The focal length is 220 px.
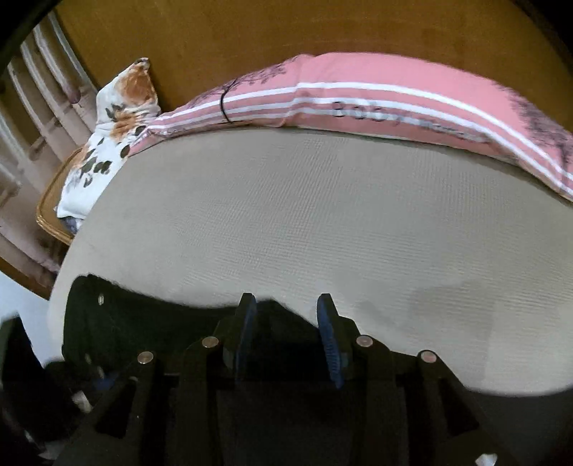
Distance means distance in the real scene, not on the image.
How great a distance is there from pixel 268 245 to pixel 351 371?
0.532 feet

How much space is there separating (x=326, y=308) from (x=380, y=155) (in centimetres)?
22.1

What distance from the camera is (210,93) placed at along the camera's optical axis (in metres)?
0.338

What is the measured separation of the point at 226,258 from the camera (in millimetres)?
223

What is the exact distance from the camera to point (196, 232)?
25.4 cm

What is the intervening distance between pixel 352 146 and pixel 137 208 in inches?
14.43

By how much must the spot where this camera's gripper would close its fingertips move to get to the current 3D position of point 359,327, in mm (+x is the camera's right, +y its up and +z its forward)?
(58, -30, 29)

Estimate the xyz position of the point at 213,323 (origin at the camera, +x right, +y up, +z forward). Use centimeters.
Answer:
(-6.2, -7.0, 17.6)

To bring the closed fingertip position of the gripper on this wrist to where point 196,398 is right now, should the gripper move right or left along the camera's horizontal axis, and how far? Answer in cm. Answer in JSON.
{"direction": "left", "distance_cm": 2.7}

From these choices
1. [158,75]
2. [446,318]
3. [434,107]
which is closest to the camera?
[446,318]

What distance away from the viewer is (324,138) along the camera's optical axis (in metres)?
0.281

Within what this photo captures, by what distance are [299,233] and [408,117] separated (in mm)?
198

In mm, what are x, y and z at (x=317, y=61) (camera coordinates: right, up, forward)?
(46, 258, 234)

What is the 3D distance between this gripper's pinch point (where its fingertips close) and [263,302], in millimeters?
64

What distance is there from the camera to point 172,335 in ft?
0.548

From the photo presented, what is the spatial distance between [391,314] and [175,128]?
0.510 meters

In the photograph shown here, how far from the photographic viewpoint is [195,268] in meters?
0.228

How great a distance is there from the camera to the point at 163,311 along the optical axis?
0.185 metres

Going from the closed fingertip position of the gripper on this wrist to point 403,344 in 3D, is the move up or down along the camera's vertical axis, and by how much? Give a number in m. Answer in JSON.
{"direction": "down", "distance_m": 0.042}

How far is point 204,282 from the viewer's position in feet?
0.707

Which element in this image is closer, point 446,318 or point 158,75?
point 446,318

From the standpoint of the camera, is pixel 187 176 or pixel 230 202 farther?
pixel 187 176

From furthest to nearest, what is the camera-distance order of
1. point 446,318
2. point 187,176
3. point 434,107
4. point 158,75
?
point 158,75
point 187,176
point 434,107
point 446,318

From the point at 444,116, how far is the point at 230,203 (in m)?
0.291

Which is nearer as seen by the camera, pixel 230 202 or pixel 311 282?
pixel 311 282

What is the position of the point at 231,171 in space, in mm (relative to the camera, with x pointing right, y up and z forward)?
(-75, 101, 294)

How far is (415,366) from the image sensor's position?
64mm
